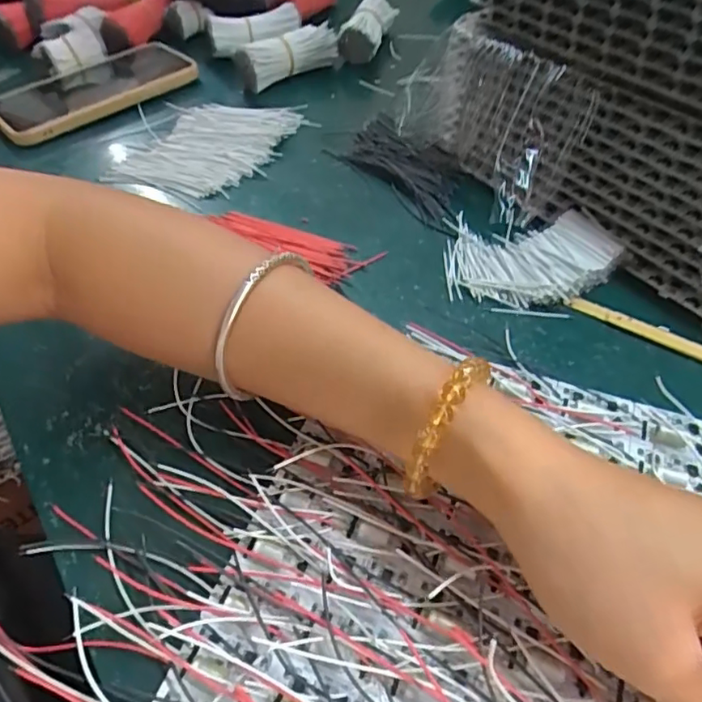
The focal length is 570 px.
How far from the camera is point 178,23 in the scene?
1.844 ft

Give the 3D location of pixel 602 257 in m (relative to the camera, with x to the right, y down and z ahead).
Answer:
(0.140, -0.052, 0.317)

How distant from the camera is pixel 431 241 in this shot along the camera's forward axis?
35.0cm

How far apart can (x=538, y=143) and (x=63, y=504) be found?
314 millimetres

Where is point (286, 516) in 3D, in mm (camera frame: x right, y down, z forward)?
(-26, 67, 229)

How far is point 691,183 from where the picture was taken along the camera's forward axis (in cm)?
29.5

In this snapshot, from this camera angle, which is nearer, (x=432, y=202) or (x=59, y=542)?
(x=59, y=542)

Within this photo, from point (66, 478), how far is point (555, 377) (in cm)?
23.2

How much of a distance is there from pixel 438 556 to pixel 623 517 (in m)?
0.078

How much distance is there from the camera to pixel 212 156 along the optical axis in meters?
0.418

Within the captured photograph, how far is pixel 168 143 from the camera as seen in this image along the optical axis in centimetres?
43.3

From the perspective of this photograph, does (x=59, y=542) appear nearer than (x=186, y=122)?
Yes

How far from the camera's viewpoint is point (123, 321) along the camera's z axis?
0.234 meters

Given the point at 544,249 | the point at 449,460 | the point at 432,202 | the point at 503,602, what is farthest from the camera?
the point at 432,202

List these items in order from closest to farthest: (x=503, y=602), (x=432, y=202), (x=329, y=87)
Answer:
(x=503, y=602) < (x=432, y=202) < (x=329, y=87)

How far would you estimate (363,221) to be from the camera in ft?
1.204

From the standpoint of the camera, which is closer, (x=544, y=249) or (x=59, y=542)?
(x=59, y=542)

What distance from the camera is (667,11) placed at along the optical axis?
0.284 m

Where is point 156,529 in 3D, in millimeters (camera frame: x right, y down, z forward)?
(-76, 70, 224)

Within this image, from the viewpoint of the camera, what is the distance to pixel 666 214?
311 millimetres

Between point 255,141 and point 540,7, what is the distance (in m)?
0.208

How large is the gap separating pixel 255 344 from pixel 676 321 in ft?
0.756

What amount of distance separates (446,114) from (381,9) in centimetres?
19.6
